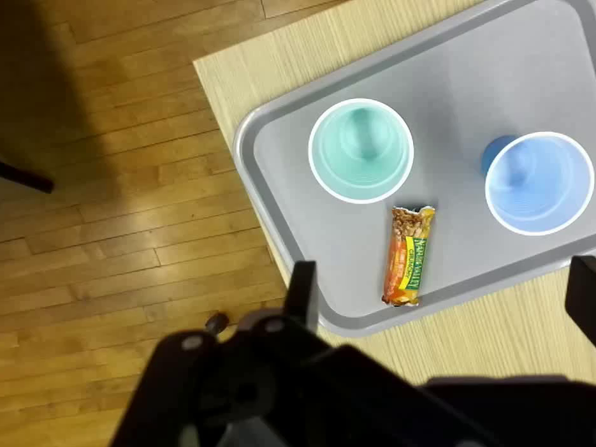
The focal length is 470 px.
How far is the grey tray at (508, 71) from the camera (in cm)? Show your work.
Physical size: about 30.3 cm
Opposite edges: (403, 39), (493, 291)
Size in pixels = sqrt((493 - 403)^2 + (291 - 39)^2) = 268 px
Distance = focal length * physical size / size in pixels = 470 * 30.3 / 268 = 53.1 cm
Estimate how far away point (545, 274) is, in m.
0.563
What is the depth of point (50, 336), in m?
1.527
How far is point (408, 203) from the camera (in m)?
0.543
